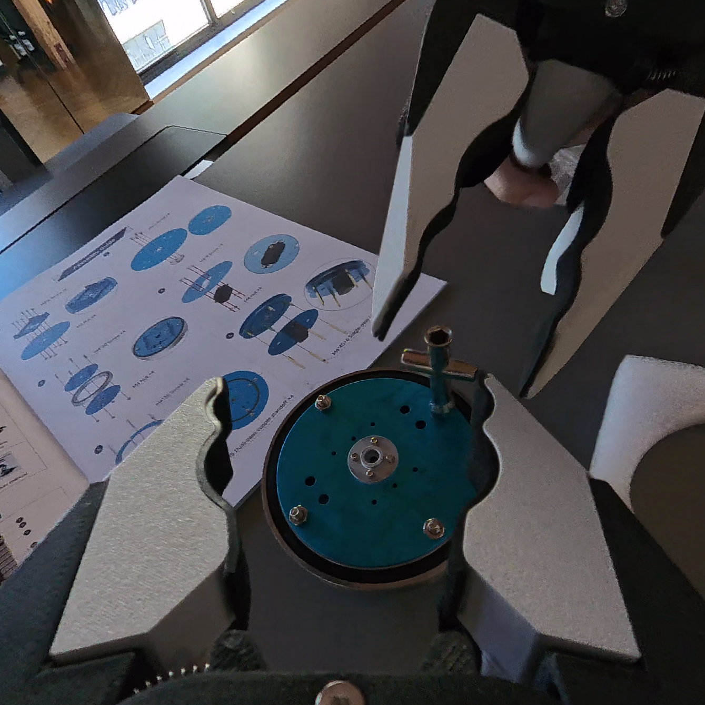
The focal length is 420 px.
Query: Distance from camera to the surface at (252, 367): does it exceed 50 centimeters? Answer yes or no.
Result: no
